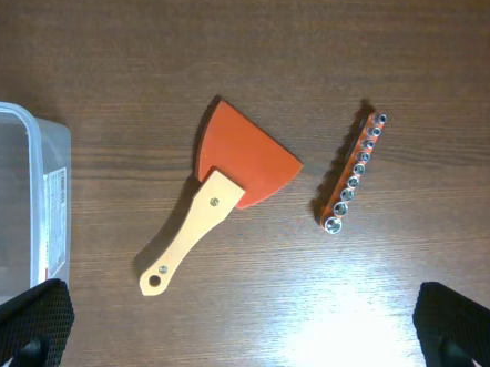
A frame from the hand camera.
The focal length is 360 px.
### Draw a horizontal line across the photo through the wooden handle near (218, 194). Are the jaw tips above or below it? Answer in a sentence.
In the photo, the jaw tips are below the wooden handle near (218, 194).

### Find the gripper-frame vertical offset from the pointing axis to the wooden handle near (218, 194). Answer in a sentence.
Move 8.4 cm down.

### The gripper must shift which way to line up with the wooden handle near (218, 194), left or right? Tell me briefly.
My answer: left.

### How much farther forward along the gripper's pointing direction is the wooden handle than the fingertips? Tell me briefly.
20.8 cm or so.

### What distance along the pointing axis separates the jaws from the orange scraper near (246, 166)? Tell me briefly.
22.6 cm ahead.

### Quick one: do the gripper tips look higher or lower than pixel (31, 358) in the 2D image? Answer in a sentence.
In the 2D image, the gripper tips appear higher than pixel (31, 358).

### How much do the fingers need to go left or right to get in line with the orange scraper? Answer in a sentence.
That's 0.5 cm to the right.

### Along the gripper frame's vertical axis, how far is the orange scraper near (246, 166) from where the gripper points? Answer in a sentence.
You'd move 6.5 cm down.

